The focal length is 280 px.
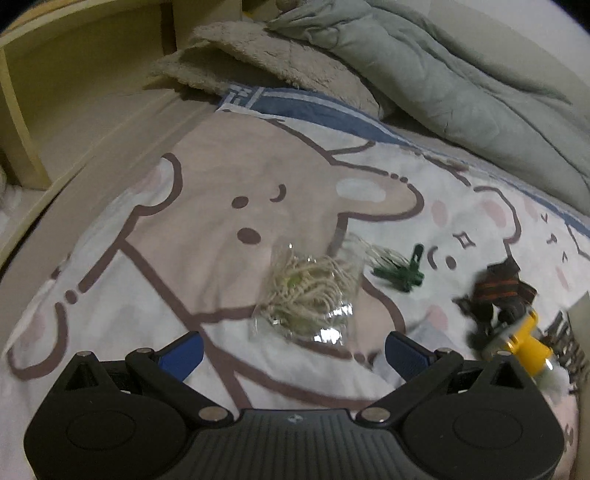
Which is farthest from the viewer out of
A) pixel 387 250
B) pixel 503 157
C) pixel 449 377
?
pixel 503 157

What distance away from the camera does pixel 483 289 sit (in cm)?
23.1

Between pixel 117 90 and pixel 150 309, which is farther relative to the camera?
pixel 117 90

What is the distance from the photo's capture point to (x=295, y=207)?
31.8 cm

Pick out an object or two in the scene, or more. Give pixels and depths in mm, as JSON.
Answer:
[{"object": "cartoon bedsheet", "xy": [166, 229], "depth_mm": 256}, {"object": "striped headband strap", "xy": [497, 286], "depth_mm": 224}, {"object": "yellow headlamp", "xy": [525, 341], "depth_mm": 193}, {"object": "small green clip", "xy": [399, 271], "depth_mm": 265}]

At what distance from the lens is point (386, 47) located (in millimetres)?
387

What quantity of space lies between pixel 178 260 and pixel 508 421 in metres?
0.26

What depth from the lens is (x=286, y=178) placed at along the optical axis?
1.129 ft

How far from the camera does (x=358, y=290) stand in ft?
0.86

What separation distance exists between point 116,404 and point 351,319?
21.4cm

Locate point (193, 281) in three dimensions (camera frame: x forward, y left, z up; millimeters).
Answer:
(233, 89, -10)

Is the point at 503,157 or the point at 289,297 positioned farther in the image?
the point at 503,157

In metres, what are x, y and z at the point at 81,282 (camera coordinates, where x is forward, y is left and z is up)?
(0.198, 0.195, -0.012)

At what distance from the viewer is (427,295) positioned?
0.27 meters

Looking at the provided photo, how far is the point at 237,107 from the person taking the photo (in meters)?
0.42

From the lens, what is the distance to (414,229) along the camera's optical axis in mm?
316

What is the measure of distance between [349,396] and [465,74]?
768 millimetres

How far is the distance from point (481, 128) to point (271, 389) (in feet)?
2.10
